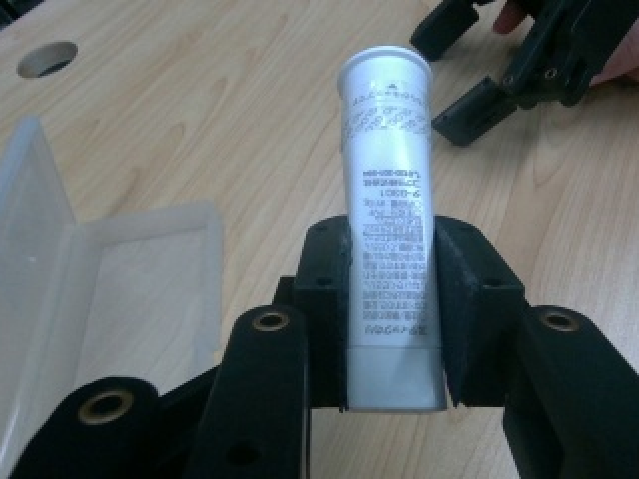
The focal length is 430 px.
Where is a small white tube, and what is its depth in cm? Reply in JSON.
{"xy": [394, 370], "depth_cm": 8.4}
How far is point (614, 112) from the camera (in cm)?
24.3
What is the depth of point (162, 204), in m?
0.246
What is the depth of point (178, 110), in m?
0.290
